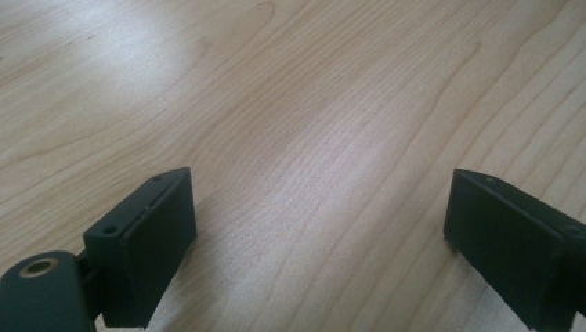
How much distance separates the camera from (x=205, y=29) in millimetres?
147

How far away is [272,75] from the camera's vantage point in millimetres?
133

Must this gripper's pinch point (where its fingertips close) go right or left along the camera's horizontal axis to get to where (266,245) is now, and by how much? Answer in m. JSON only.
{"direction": "left", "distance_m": 0.018}

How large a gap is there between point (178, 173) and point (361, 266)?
0.203 ft

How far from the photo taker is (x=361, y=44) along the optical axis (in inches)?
5.58

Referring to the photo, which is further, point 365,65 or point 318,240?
point 365,65

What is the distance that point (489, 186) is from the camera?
0.07 meters

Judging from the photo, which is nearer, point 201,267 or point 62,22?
point 201,267

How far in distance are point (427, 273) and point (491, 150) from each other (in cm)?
5.7

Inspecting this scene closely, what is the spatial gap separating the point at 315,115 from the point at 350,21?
0.06 metres

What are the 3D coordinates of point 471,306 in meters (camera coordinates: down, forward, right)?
(0.042, 0.089, 0.054)

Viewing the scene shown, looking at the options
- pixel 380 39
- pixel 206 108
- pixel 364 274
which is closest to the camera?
pixel 364 274

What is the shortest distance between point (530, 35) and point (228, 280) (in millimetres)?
176

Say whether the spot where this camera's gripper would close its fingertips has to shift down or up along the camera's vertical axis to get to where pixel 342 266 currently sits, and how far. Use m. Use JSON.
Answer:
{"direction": "down", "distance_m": 0.024}

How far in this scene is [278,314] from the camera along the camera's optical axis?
0.289ft

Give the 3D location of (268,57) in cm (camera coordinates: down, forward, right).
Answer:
(-5.0, 13.8, -1.1)

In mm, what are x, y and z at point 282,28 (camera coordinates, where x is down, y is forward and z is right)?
(-68, 147, -5)

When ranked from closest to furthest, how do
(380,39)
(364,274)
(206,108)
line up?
(364,274) < (206,108) < (380,39)

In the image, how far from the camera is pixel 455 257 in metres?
0.10

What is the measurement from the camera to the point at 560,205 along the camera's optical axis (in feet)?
0.34

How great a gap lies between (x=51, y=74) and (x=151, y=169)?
0.07 metres

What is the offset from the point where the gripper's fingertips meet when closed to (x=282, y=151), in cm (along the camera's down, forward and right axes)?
(-1.3, 0.1, -1.4)

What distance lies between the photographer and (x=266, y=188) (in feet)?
0.35

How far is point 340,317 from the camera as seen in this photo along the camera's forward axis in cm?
8.8

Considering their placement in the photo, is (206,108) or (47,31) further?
(47,31)

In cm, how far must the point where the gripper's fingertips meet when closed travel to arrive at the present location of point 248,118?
3.9

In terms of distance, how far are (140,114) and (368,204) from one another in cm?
9.7
